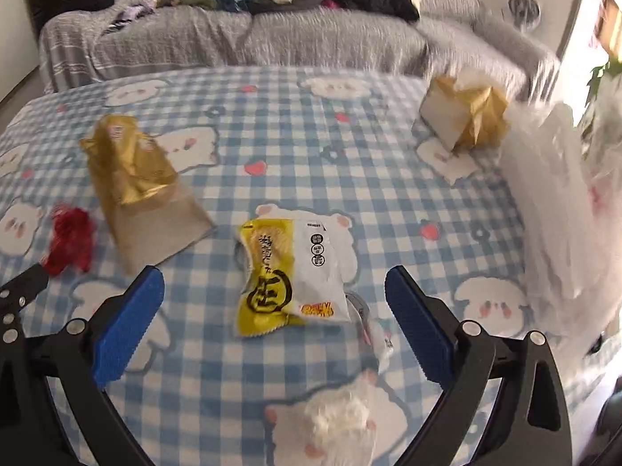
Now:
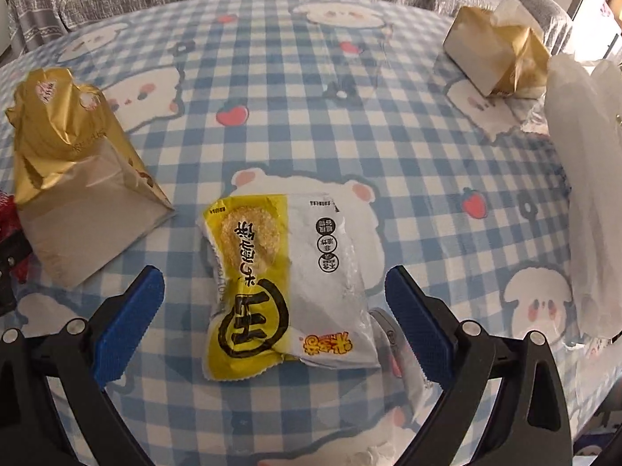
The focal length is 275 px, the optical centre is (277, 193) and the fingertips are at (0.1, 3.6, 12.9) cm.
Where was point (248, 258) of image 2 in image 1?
[267, 256]
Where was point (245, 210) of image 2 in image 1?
[265, 228]
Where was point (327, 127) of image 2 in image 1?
[321, 178]
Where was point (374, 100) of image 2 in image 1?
[357, 158]
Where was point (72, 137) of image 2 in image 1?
[136, 170]
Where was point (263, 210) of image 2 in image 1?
[277, 228]
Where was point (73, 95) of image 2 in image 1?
[136, 139]
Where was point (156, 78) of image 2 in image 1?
[197, 134]
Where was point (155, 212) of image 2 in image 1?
[202, 227]
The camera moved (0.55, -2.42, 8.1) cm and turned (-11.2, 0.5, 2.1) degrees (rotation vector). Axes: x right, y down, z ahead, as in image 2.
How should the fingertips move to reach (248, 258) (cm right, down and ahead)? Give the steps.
Same point in image 1: (267, 256)
Lens distortion: small
Without the rotation = (267, 256) rotated by (11.2, -0.5, -2.1) degrees = (266, 202)
Parallax in y = 202 - 258 = -56 px
Pixels from centre = 202 - 193 = 9 px
Depth = (focal length × move down - pixels from centre × move ahead) / parallax = (275 × (-2.42) - 9 × 8.1) / (-56) = (-665.5 - 72.9) / (-56) = -738.4 / (-56) = 13.2 cm
Right of the camera = (x - centre x) × depth / focal length = (248 - 277) × 13.2 / 275 = -1.4 cm
Down from the camera = (y - centre y) × depth / focal length = (258 - 193) × 13.2 / 275 = 3.1 cm
Offset = (right, down, depth) - fingertips = (-1.4, 3.1, 13.2) - (0.1, 3.6, 12.9) = (-1.5, -0.5, 0.3) cm
Would the fingertips close on that exact spot? yes
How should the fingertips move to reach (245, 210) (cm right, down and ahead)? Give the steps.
Same point in image 1: (265, 228)
Lens distortion: small
Without the rotation = (265, 228) rotated by (11.2, -0.5, -2.1) degrees = (263, 174)
Parallax in y = 174 - 210 = -36 px
Pixels from centre = 174 - 193 = -19 px
Depth = (focal length × move down - pixels from centre × move ahead) / parallax = (275 × (-2.42) - (-19) × 8.1) / (-36) = (-665.5 - (-153.9)) / (-36) = -511.6 / (-36) = 14.2 cm
Right of the camera = (x - centre x) × depth / focal length = (245 - 277) × 14.2 / 275 = -1.7 cm
Down from the camera = (y - centre y) × depth / focal length = (210 - 193) × 14.2 / 275 = 0.9 cm
Offset = (right, down, depth) - fingertips = (-1.7, 0.9, 14.2) - (0.1, 3.6, 12.9) = (-1.8, -2.7, 1.3) cm
Would the fingertips close on that exact spot? no
